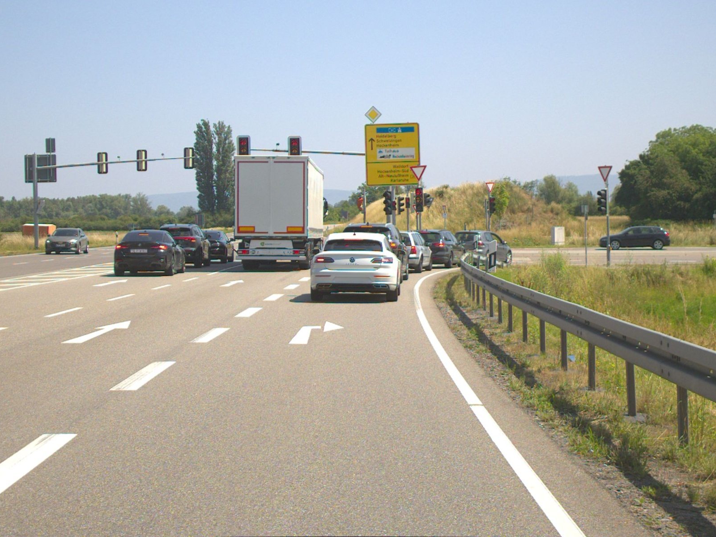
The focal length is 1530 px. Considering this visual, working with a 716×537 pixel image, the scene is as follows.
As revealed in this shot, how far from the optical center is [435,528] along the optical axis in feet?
25.9

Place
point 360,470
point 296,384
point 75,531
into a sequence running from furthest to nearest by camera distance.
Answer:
point 296,384, point 360,470, point 75,531

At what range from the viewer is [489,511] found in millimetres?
8331

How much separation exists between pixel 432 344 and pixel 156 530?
40.7ft

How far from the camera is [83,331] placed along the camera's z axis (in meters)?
22.5

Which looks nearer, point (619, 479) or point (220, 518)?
point (220, 518)

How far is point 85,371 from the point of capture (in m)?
16.1

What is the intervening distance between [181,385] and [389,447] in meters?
4.53

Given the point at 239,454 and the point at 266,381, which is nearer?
the point at 239,454

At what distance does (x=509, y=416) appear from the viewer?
41.3ft

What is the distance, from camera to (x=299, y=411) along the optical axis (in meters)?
12.8

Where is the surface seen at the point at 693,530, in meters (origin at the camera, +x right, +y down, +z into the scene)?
(1.75, 1.36, 8.01)

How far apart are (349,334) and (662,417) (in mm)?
9984

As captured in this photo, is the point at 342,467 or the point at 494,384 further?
the point at 494,384

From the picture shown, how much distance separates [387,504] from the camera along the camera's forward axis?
8.51 metres

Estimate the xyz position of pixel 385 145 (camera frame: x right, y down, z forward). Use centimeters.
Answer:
(135, -595, 7449)

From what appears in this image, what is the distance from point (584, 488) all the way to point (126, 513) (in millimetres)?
2695

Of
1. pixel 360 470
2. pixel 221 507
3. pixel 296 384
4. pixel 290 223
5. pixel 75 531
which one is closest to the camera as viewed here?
pixel 75 531

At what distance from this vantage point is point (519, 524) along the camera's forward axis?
319 inches

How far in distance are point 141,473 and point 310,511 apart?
1.59 meters

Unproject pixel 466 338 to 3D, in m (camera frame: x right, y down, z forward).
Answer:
(1.49, 0.97, 21.24)

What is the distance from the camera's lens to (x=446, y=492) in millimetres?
8960

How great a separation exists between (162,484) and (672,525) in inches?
119
